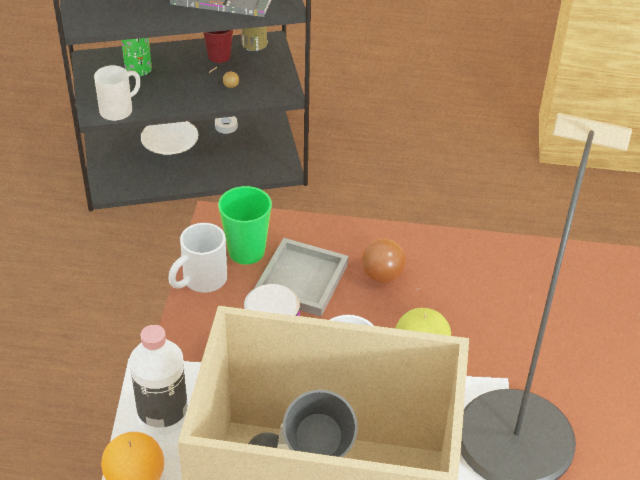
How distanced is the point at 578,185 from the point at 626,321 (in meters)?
0.44

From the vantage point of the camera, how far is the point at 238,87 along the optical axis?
9.040 ft

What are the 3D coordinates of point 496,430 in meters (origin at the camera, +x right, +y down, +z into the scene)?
(0.231, 0.249, 1.463)

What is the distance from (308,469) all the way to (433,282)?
21.56 inches

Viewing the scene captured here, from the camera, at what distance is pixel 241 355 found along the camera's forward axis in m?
1.38

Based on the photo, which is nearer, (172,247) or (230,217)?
(230,217)

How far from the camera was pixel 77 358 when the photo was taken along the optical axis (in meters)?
2.47

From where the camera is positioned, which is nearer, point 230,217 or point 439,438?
point 439,438

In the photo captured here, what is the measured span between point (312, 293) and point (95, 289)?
1.10 metres

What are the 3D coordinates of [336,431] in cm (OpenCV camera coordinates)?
(2.0, 22.9, 133.6)

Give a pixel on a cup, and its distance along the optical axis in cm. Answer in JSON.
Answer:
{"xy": [320, 424], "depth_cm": 133.9}

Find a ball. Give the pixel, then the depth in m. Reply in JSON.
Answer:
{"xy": [383, 260], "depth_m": 1.629}

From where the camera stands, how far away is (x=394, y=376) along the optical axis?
1.36 meters

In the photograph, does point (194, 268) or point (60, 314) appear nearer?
point (194, 268)

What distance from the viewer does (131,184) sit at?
9.391ft

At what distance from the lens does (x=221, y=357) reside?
1.34 m

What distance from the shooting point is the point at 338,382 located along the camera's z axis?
138.7 centimetres

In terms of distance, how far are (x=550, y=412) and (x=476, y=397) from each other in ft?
0.33

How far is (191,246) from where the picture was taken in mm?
1661
